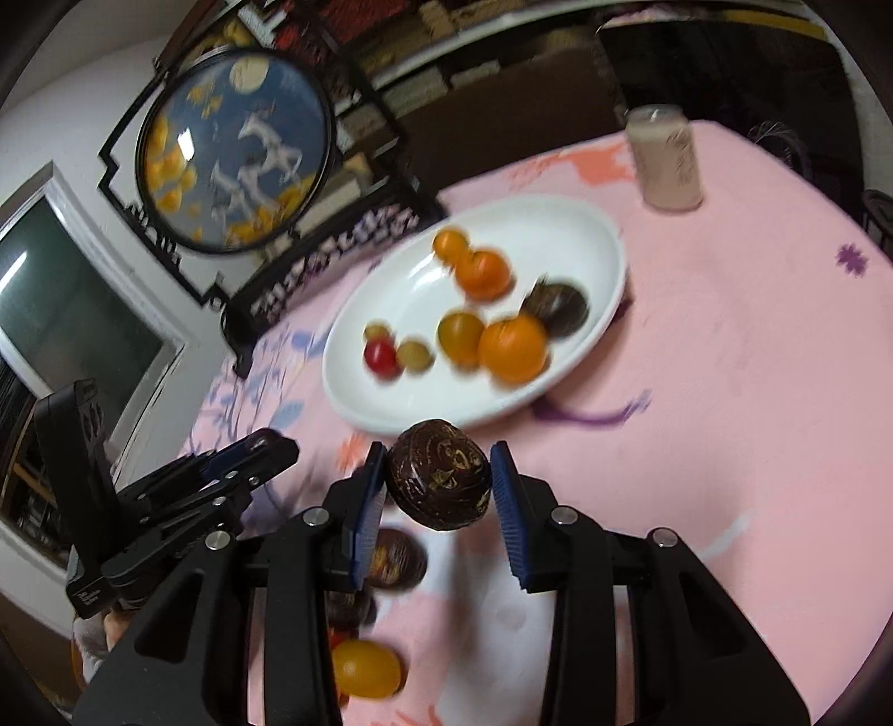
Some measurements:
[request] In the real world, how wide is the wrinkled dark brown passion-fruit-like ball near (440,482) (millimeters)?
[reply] roughly 41 mm
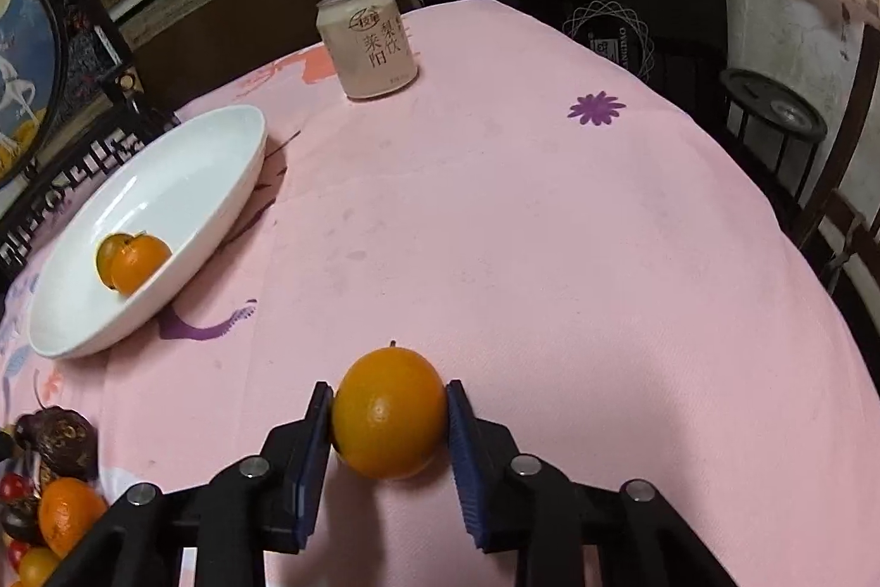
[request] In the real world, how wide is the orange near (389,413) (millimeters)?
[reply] roughly 33 mm
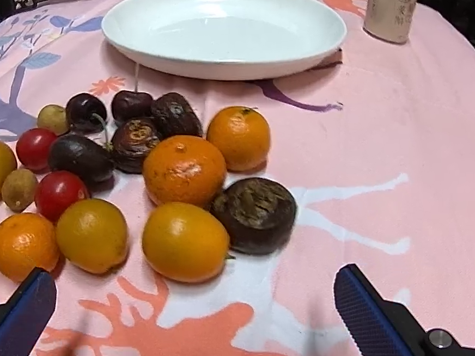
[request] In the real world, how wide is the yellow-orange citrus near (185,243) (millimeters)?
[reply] roughly 40 mm
